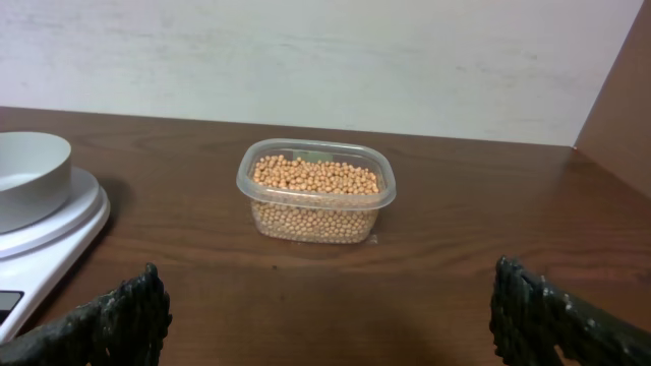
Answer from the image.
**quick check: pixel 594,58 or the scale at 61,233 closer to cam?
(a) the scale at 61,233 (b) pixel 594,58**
(a) the scale at 61,233

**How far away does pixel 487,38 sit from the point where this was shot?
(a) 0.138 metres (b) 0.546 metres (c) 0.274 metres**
(b) 0.546 metres

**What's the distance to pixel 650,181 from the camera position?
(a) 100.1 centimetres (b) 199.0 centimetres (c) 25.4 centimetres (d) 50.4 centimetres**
(d) 50.4 centimetres

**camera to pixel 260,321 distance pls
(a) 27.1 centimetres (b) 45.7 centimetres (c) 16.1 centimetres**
(a) 27.1 centimetres

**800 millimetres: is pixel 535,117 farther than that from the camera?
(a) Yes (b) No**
(b) No

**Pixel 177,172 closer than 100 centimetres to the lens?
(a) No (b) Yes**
(b) Yes

